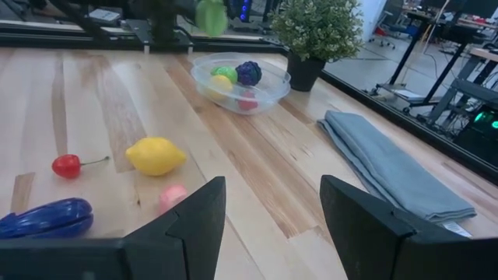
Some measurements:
The fingertips would come level with the lemon seen at [154, 155] after a forward move of 6 in.
Measured from the camera, the small red bumpy fruit seen at [247, 105] is 17 in away.
Measured against the claw, the small red bumpy fruit seen at [247, 105] lies left.
The lateral offset of the lemon seen at [154, 155] from the gripper fingertips is 4 in to the left.
